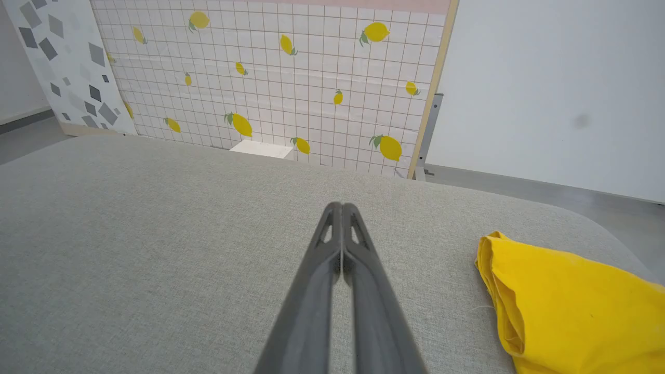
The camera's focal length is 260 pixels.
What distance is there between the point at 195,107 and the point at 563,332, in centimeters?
119 cm
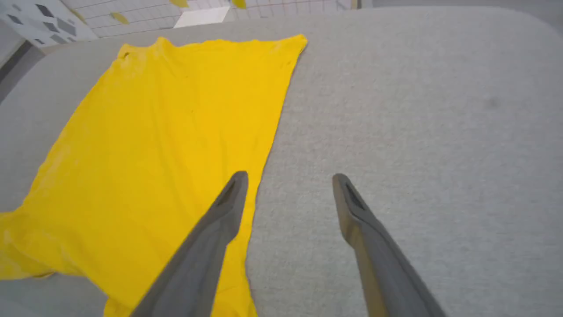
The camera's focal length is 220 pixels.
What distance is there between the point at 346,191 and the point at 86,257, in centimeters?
28 cm
